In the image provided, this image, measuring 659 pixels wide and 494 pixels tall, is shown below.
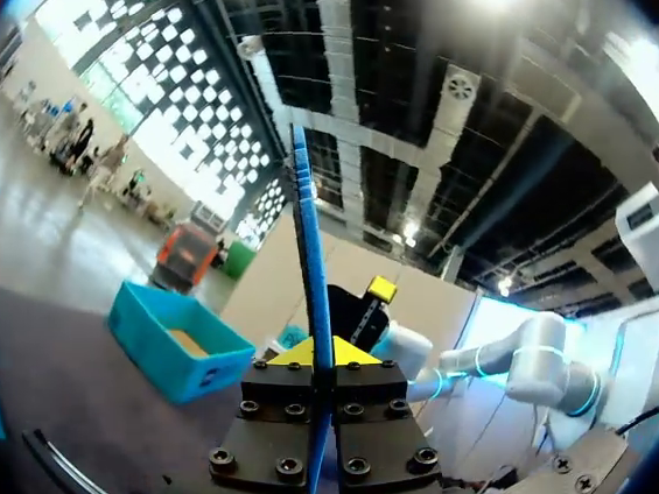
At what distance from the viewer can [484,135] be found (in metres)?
4.64

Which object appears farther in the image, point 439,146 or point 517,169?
point 439,146

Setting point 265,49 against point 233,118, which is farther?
point 233,118

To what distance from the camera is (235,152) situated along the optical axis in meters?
7.93

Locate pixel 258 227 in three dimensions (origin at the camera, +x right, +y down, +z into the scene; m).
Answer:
(-2.694, -0.725, 9.065)

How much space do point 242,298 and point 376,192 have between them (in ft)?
23.06

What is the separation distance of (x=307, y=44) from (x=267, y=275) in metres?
6.05

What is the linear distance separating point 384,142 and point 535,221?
4.79m

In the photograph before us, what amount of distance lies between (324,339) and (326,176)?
30.856 ft

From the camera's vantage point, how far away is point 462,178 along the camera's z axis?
6.02 meters

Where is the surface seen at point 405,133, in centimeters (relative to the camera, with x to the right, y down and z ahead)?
(206.5, -308.1, 597.3)

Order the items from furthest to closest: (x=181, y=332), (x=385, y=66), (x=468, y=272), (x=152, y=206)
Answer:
(x=468, y=272) → (x=152, y=206) → (x=385, y=66) → (x=181, y=332)

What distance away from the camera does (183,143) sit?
625.7 cm

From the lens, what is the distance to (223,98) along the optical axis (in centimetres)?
660.6

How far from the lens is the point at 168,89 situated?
15.981ft

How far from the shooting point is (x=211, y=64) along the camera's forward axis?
555.5 centimetres

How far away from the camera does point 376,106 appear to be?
5.76 metres
